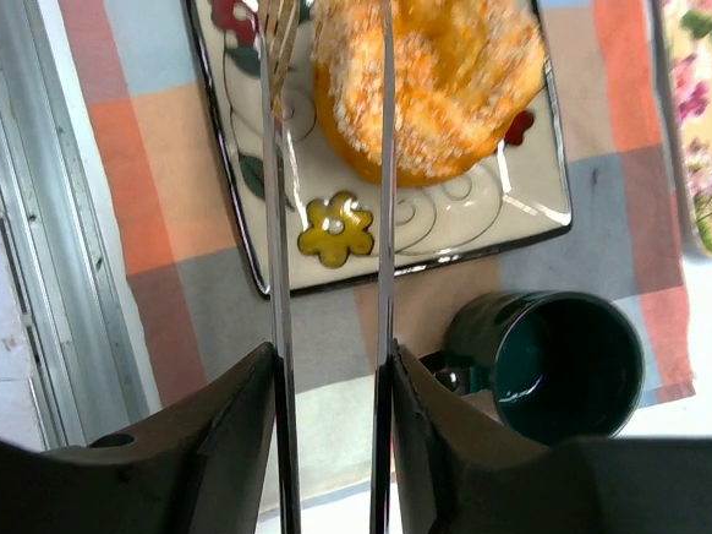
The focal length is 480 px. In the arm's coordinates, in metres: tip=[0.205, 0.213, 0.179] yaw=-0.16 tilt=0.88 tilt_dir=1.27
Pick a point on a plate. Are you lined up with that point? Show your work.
Plate: at (367, 257)
Going straight down, the gripper lands at: (301, 321)
Error right in the picture: about 0.040 m
Error up in the picture: about 0.041 m
Picture right, in the arm's axes = (cos(yaw), sin(yaw)) = (cos(-0.16), sin(-0.16)) = (0.987, -0.159)
Picture up, in the arm's axes = (-sin(yaw), cos(yaw)) = (0.159, 0.987)
Move = error right * picture right + error up * picture up = 0.040 * (0.987, -0.159) + 0.041 * (0.159, 0.987) = (0.046, 0.034) m
Target = tip + move = (0.205, 0.213) + (0.046, 0.034) = (0.251, 0.247) m
Distance to move = sqrt(0.046^2 + 0.034^2) = 0.057 m
Lined up (within 0.02 m)? 0.057 >= 0.02, so no
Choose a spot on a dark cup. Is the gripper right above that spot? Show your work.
Dark cup: at (562, 361)
Going straight down, the gripper lands at: (301, 321)
Error right in the picture: about 0.170 m
Error up in the picture: about -0.025 m
Picture right, in the arm's axes = (cos(yaw), sin(yaw)) = (cos(-0.16), sin(-0.16)) = (0.987, -0.159)
Picture up, in the arm's axes = (-sin(yaw), cos(yaw)) = (0.159, 0.987)
Move = error right * picture right + error up * picture up = 0.170 * (0.987, -0.159) + (-0.025) * (0.159, 0.987) = (0.164, -0.052) m
Target = tip + move = (0.205, 0.213) + (0.164, -0.052) = (0.369, 0.161) m
Distance to move = sqrt(0.164^2 + (-0.052)^2) = 0.172 m
Lined up (within 0.02 m)? 0.172 >= 0.02, so no
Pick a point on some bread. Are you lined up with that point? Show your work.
Bread: at (439, 74)
Going straight down, the gripper lands at: (301, 321)
Error right in the picture: about 0.064 m
Error up in the picture: about 0.131 m
Picture right, in the arm's axes = (cos(yaw), sin(yaw)) = (cos(-0.16), sin(-0.16)) = (0.987, -0.159)
Picture up, in the arm's axes = (-sin(yaw), cos(yaw)) = (0.159, 0.987)
Move = error right * picture right + error up * picture up = 0.064 * (0.987, -0.159) + 0.131 * (0.159, 0.987) = (0.084, 0.119) m
Target = tip + move = (0.205, 0.213) + (0.084, 0.119) = (0.289, 0.332) m
Distance to move = sqrt(0.084^2 + 0.119^2) = 0.146 m
Lined up (within 0.02 m)? 0.146 >= 0.02, so no
